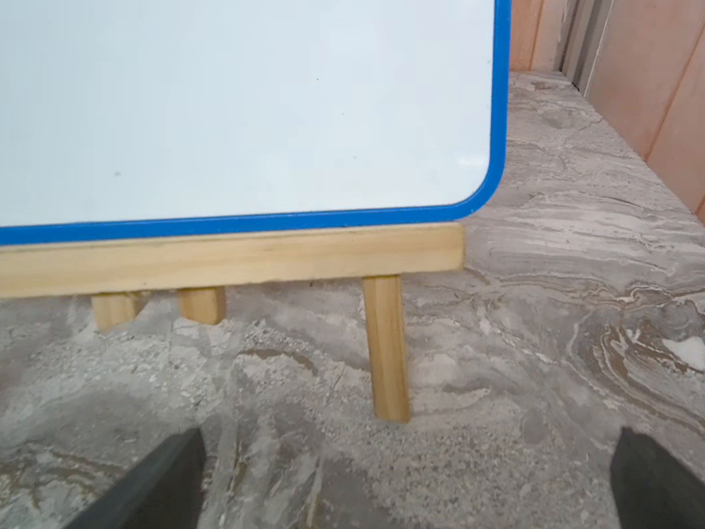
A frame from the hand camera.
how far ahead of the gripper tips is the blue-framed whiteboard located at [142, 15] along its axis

around 88 millimeters

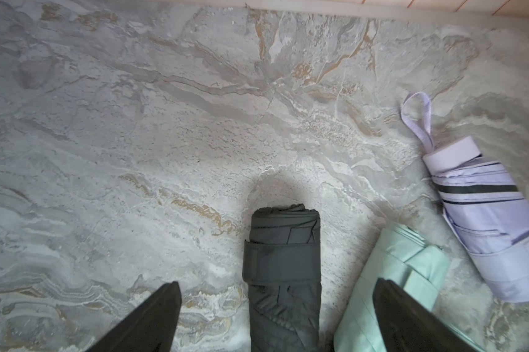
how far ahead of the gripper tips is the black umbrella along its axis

around 60 millimeters

